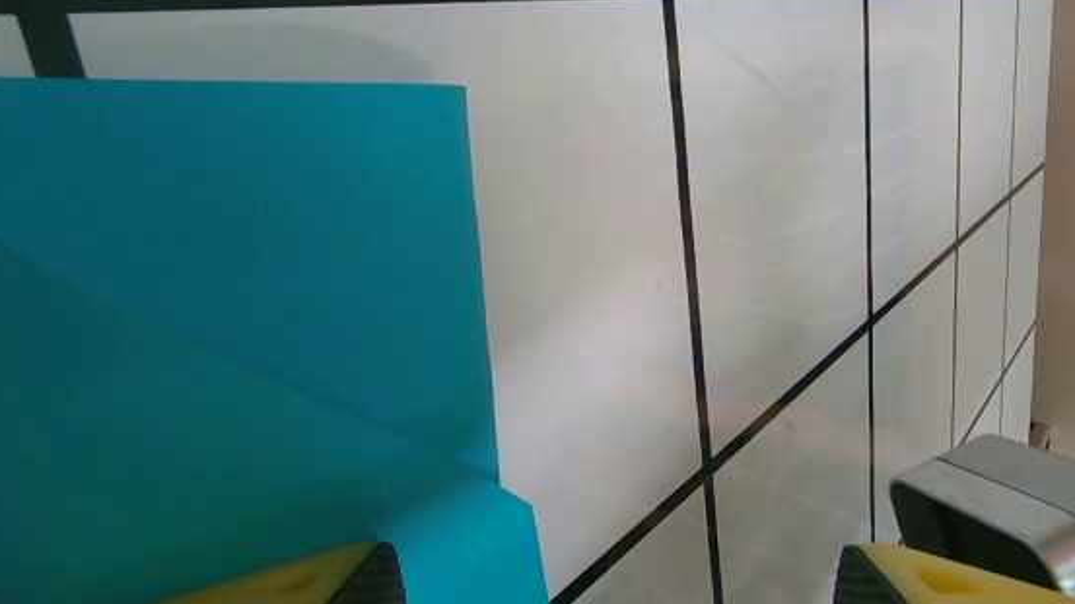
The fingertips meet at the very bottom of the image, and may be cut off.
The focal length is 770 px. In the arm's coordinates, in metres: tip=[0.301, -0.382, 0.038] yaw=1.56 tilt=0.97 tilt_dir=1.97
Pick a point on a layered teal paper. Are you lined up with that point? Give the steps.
Layered teal paper: pixel (242, 356)
Where the gripper would land, going straight down: (465, 522)
Gap right in the image ≈ -0.030 m
Gap up in the image ≈ 0.030 m
Image right, in the arm's axes = (cos(yaw), sin(yaw)) = (cos(1.56), sin(1.56)) = (0.011, 1.000)
Image up, in the arm's axes = (-sin(yaw), cos(yaw)) = (-1.000, 0.011)
Move = gap right × image right + gap up × image up = -0.030 × (0.011, 1.000) + 0.030 × (-1.000, 0.011) = (-0.030, -0.030) m
New position = tip + move = (0.301, -0.382) + (-0.030, -0.030) = (0.271, -0.412) m
Distance to move = √((-0.030)² + (-0.030)²) = 0.042 m
Lined up (within 0.02 m)? 0.042 ≥ 0.02, so no
